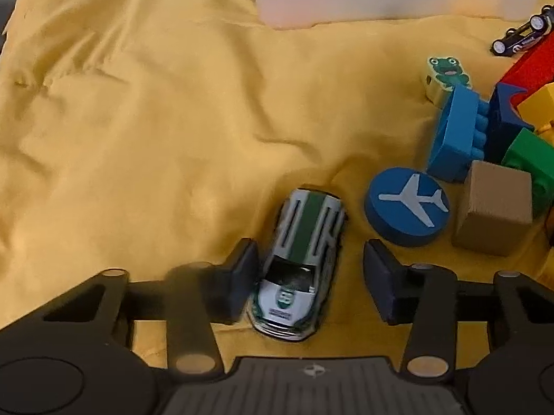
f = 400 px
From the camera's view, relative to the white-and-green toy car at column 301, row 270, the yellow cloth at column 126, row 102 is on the left.
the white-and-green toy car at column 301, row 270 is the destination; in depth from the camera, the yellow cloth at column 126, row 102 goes closer
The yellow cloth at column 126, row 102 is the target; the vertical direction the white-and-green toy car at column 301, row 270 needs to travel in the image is up.
